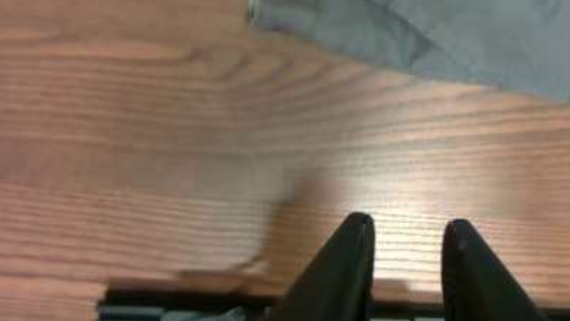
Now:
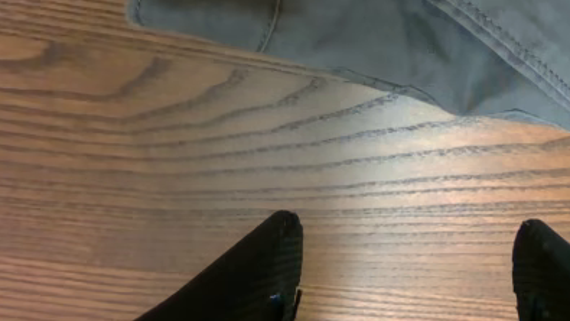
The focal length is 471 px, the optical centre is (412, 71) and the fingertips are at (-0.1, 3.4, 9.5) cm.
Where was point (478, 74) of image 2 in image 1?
[412, 48]
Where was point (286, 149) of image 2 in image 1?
[312, 107]
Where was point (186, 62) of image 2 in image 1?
[262, 57]
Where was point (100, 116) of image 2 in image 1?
[211, 90]
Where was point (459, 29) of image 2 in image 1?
[399, 22]
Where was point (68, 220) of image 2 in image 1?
[182, 163]
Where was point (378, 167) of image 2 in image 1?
[365, 116]
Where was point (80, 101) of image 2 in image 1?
[202, 82]
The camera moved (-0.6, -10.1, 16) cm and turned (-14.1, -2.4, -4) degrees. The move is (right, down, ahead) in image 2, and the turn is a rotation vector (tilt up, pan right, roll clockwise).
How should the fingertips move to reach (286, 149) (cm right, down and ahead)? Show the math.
In image 1: (312, 107)
Lens distortion: small
With the camera's turn undone = (312, 107) rotated by (14.1, 2.4, 4) degrees = (333, -16)
Disparity in y = -16 - 149 = -165 px
Pixels from centre = -16 - 71 = -87 px
Depth = (focal length · move down - pixels from centre · move ahead) / disparity = (471 · (-10.1) - (-87) · 16) / (-165) = (-4757.1 - (-1392)) / (-165) = -3365.1 / (-165) = 20.4 cm
Right of the camera = (x - centre x) · depth / focal length = (286 - 412) · 20.4 / 471 = -5.5 cm
Down from the camera = (y - centre y) · depth / focal length = (149 - 71) · 20.4 / 471 = 3.4 cm
From the fingertips = (right, down, depth) - fingertips = (-5.5, 3.4, 20.4) - (-0.1, 3.4, 9.5) = (-5.4, 0.0, 10.9) cm
Between the fingers? no
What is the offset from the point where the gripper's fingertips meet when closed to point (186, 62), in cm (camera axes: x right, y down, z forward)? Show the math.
In image 1: (262, 57)
Lens distortion: small
With the camera's turn undone = (262, 57) rotated by (14.1, 2.4, 4) degrees = (283, -72)
Disparity in y = -72 - 62 = -134 px
Pixels from centre = -72 - 71 = -143 px
Depth = (focal length · move down - pixels from centre · move ahead) / disparity = (471 · (-10.1) - (-143) · 16) / (-134) = (-4757.1 - (-2288)) / (-134) = -2469.1 / (-134) = 18.4 cm
Right of the camera = (x - centre x) · depth / focal length = (186 - 412) · 18.4 / 471 = -8.8 cm
Down from the camera = (y - centre y) · depth / focal length = (62 - 71) · 18.4 / 471 = -0.4 cm
From the fingertips = (right, down, depth) - fingertips = (-8.8, -0.4, 18.4) - (-0.1, 3.4, 9.5) = (-8.7, -3.8, 8.9) cm
Between the fingers? no
